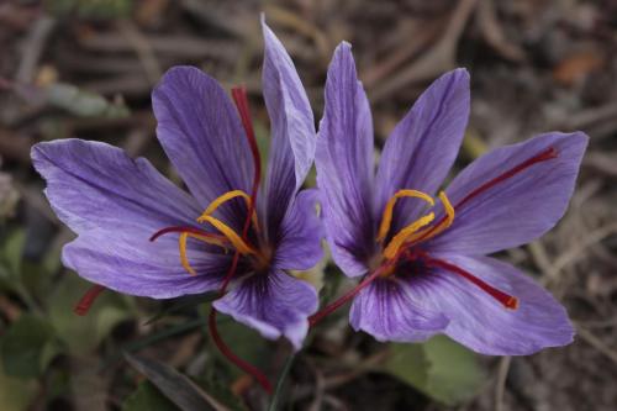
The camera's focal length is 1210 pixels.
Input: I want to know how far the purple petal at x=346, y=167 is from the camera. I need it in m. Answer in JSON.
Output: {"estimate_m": 0.185}
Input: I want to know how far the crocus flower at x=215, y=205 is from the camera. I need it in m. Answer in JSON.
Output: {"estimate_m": 0.178}
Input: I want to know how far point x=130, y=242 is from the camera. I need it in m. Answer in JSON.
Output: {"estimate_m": 0.181}
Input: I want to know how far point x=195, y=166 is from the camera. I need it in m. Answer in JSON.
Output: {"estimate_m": 0.187}
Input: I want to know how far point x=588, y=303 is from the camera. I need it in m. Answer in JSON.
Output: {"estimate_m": 0.242}
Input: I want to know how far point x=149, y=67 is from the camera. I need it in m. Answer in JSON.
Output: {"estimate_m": 0.275}
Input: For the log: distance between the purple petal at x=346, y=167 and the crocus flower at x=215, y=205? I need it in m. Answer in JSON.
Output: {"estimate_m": 0.021}
